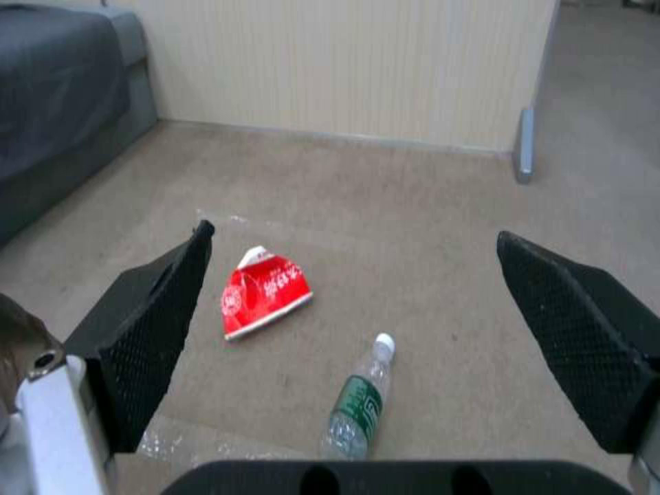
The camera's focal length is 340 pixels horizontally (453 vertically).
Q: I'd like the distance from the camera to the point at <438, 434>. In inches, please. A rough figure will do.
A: 18
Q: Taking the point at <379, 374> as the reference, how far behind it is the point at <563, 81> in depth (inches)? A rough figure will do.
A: 38
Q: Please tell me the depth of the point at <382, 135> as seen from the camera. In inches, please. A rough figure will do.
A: 42
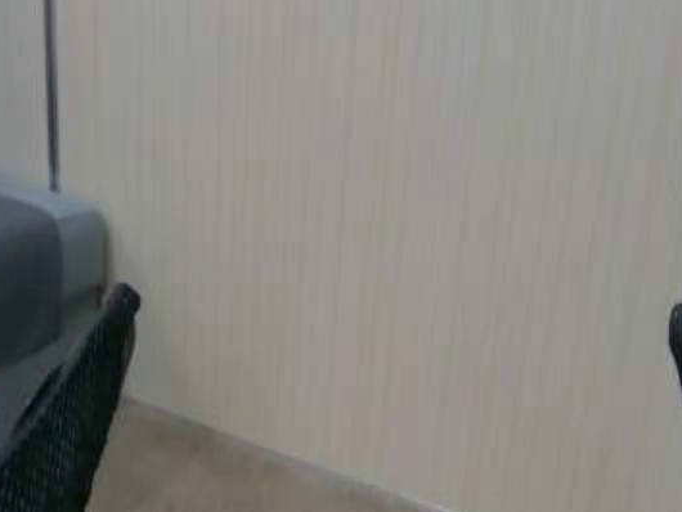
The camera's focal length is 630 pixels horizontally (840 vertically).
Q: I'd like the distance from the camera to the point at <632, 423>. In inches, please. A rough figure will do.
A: 34
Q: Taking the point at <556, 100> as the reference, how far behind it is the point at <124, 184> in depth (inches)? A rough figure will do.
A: 11
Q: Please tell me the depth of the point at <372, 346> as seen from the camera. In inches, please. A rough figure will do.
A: 40
